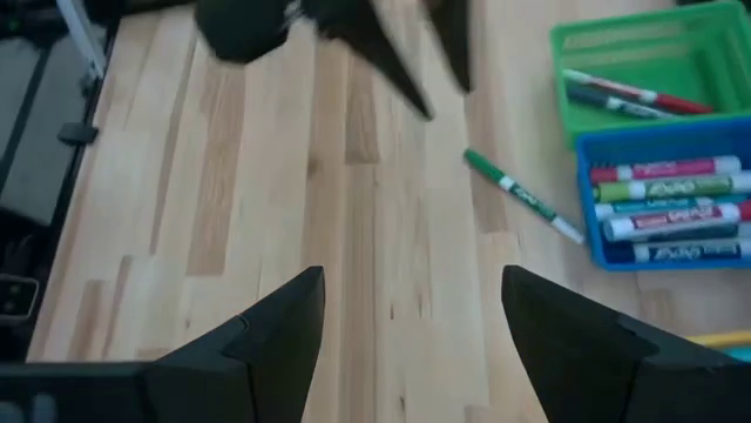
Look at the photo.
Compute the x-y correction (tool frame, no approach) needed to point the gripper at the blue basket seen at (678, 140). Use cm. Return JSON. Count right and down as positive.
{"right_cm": 23.5, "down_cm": -0.3}
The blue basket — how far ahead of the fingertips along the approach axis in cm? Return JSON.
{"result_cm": 21.4}
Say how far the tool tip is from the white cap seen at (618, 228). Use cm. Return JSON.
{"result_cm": 26.6}
